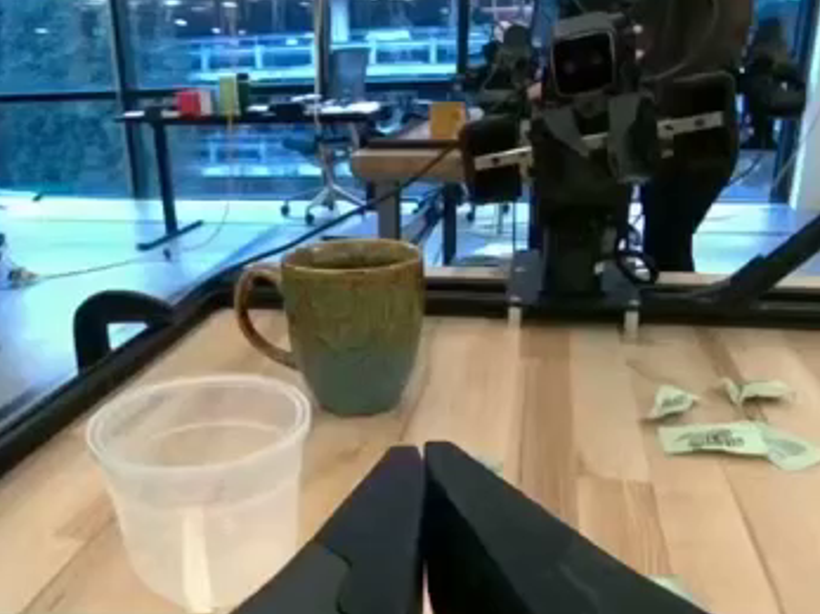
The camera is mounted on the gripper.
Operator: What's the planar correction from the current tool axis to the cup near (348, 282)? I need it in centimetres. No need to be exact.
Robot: 2 left and 8 down
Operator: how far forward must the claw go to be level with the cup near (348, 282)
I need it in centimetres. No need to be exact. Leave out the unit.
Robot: 42
